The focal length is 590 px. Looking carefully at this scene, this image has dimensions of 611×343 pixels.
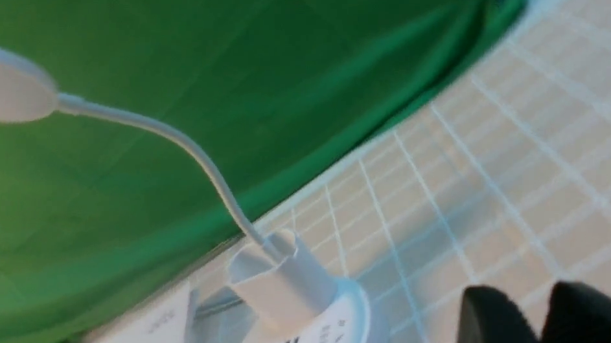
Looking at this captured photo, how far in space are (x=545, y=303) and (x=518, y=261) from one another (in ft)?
0.140

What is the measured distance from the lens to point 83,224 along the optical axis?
27.29 inches

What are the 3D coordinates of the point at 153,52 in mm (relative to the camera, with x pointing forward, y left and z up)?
(615, 158, 124)

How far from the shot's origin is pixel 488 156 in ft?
1.666

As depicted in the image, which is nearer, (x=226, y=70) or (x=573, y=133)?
(x=573, y=133)

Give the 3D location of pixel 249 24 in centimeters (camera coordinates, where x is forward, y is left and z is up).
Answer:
(61.7, 5.8, 15.4)

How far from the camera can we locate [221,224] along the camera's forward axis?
2.324 feet

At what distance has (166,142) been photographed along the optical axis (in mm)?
669

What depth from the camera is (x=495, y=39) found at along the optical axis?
642 mm

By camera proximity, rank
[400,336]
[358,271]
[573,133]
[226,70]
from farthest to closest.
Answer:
[226,70], [358,271], [573,133], [400,336]

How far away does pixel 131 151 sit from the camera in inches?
26.11

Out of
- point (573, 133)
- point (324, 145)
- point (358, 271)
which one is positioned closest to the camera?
point (573, 133)

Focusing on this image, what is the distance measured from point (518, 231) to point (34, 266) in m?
0.567

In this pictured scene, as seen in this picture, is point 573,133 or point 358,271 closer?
point 573,133

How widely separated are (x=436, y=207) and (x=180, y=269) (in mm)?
361

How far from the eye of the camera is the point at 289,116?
2.202 ft

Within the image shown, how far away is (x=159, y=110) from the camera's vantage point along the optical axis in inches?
25.46

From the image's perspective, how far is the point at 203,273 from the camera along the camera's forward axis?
0.693 m

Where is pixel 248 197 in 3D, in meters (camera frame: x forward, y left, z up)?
(0.702, 0.068, -0.031)

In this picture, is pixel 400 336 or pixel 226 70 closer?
pixel 400 336

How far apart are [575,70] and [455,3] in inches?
6.84

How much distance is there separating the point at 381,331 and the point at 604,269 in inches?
5.93

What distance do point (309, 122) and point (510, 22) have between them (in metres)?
0.245
